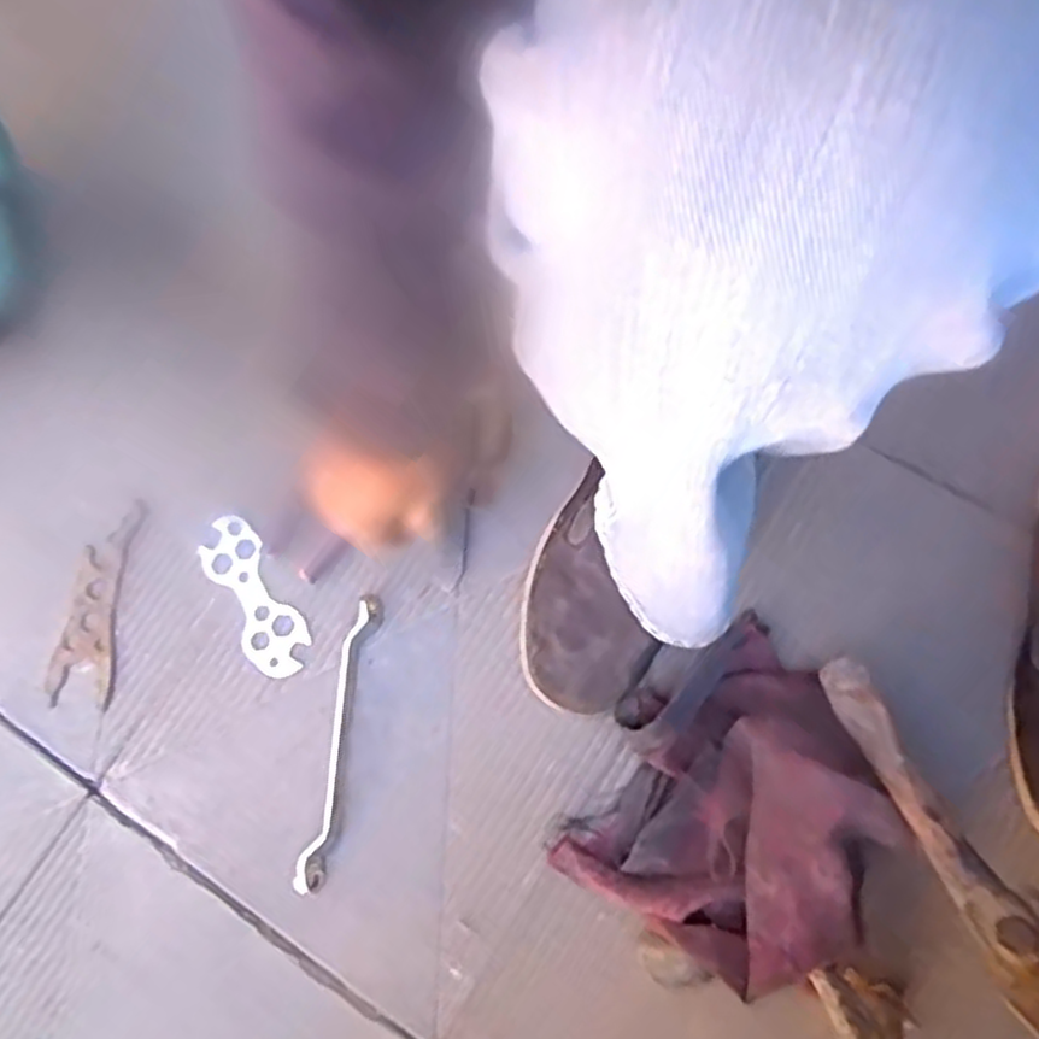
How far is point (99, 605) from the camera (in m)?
0.65
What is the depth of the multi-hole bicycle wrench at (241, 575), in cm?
63.9
